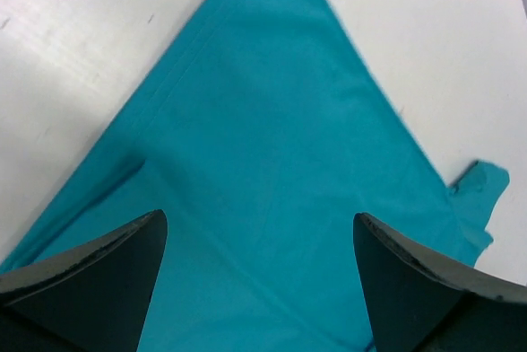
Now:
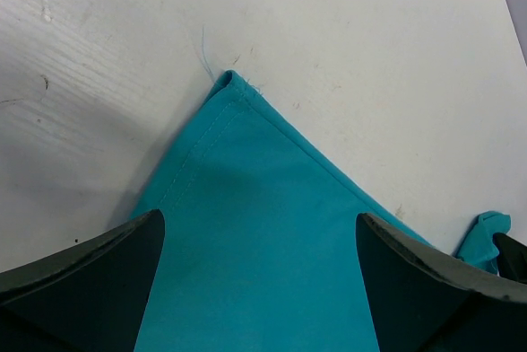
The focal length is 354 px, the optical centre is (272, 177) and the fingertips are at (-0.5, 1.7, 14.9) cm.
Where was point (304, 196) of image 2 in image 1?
[322, 59]
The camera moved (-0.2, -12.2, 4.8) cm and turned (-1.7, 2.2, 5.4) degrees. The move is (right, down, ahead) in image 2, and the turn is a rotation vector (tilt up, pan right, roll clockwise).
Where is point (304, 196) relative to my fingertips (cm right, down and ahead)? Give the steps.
In image 1: (322, 59)
Lens distortion: small
Without the rotation = (322, 59) rotated by (1.7, -2.2, -5.4) degrees = (297, 44)
Parallax in y = 44 − 196 = -152 px
Pixels from centre = 44 − 177 = -133 px
Depth = (focal length × move down − pixels from centre × move ahead) / parallax = (354 × (-12.2) − (-133) × 4.8) / (-152) = (-4318.8 − (-638.4)) / (-152) = -3680.4 / (-152) = 24.2 cm
Right of the camera = (x − centre x) × depth / focal length = (304 − 272) × 24.2 / 354 = 2.2 cm
Down from the camera = (y − centre y) × depth / focal length = (196 − 177) × 24.2 / 354 = 1.3 cm
From the fingertips = (right, down, depth) − fingertips = (2.2, 1.3, 24.2) − (-0.5, 1.7, 14.9) = (2.7, -0.4, 9.3) cm
Would closing now pinch that exact spot? no
